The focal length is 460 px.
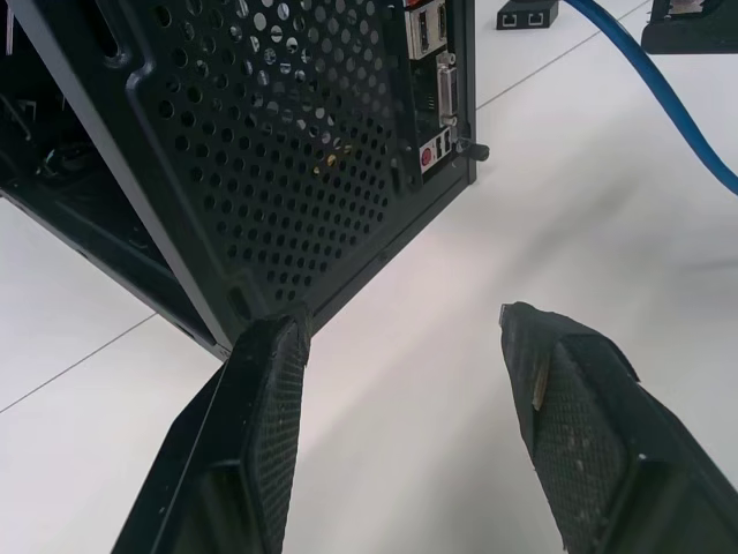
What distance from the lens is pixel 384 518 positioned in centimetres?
14.7

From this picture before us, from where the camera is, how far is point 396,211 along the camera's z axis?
237 mm

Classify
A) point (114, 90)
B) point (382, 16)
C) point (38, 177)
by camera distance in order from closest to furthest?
1. point (114, 90)
2. point (382, 16)
3. point (38, 177)

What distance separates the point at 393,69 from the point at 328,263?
9.1 cm

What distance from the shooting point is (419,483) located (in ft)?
0.502

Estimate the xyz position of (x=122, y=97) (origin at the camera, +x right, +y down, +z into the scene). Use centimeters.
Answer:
(-6.6, -4.9, 12.1)

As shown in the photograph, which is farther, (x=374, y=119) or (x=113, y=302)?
(x=113, y=302)

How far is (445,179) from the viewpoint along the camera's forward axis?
265 millimetres

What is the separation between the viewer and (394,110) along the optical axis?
209 millimetres

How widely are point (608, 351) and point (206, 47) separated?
0.132 metres

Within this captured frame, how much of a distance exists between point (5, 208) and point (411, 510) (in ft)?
1.437

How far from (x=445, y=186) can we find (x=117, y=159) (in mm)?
182

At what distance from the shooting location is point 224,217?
0.158m

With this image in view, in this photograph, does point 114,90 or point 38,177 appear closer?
point 114,90

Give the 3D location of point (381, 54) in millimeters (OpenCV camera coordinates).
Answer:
(5, -94, 190)

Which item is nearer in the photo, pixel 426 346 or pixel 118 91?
pixel 118 91

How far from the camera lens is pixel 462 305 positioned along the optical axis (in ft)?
0.717

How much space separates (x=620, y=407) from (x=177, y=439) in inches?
2.43

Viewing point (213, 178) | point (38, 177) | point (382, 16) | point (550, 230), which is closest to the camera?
point (213, 178)

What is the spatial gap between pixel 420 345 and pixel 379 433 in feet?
0.153

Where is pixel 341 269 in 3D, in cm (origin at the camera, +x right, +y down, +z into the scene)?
(-1.3, -0.5, 22.0)

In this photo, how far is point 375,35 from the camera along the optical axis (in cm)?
18.4

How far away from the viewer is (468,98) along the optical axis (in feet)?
0.827
